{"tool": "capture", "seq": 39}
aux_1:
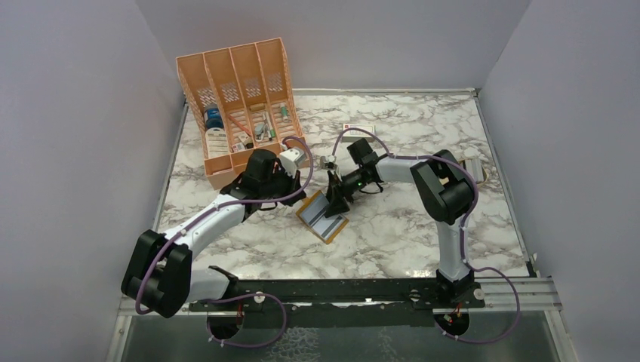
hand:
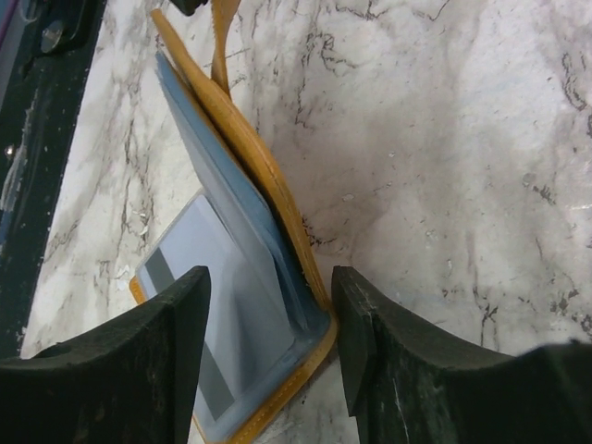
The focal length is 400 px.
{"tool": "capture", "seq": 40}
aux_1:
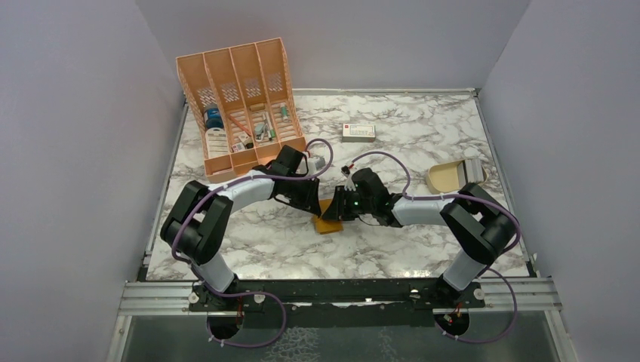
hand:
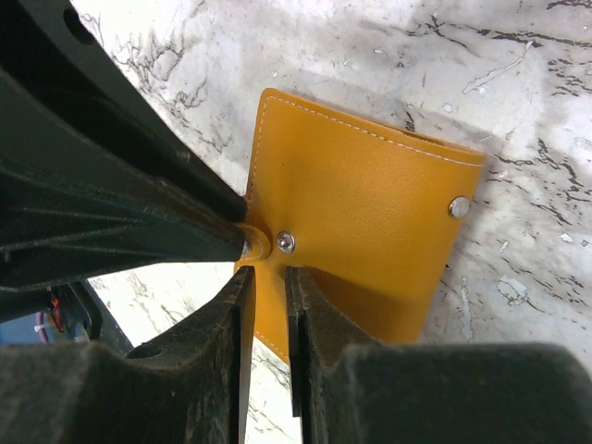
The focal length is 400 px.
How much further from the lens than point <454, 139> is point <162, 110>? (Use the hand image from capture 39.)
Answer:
93mm
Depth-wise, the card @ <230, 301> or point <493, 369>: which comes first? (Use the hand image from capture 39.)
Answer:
point <493, 369>
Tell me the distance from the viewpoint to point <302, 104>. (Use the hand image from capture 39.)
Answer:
185mm
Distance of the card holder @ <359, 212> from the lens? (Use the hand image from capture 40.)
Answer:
129mm
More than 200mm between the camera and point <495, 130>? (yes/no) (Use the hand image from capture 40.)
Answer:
no
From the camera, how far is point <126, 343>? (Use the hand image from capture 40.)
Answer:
317mm
